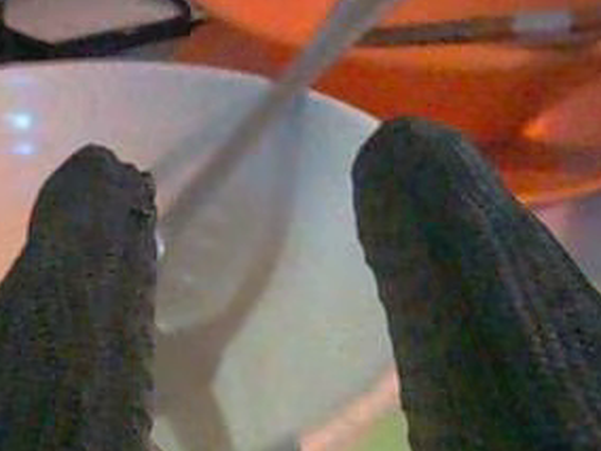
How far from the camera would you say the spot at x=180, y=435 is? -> 8 in.
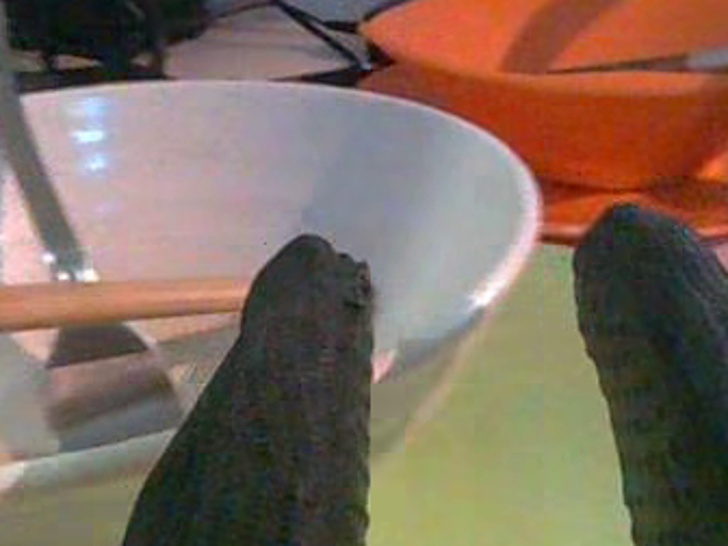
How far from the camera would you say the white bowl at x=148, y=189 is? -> 9 in.
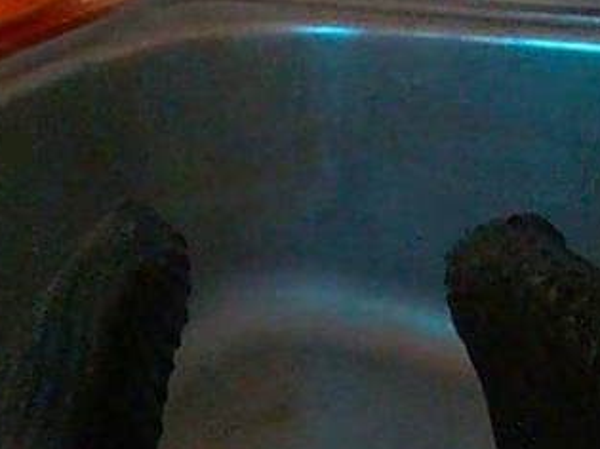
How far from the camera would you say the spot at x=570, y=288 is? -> 3 in.
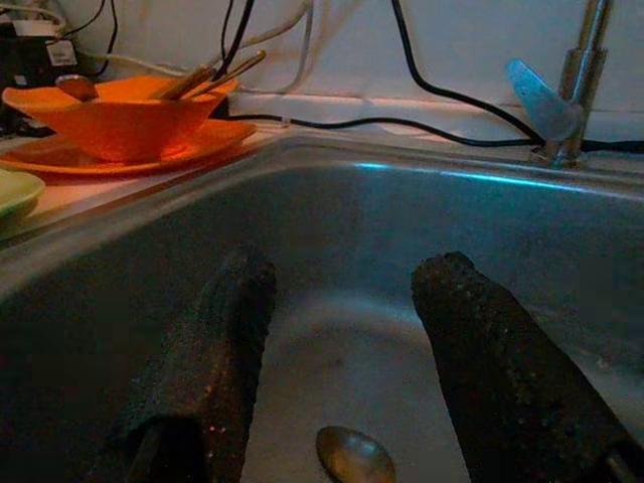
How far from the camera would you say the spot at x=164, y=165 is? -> 13 in.
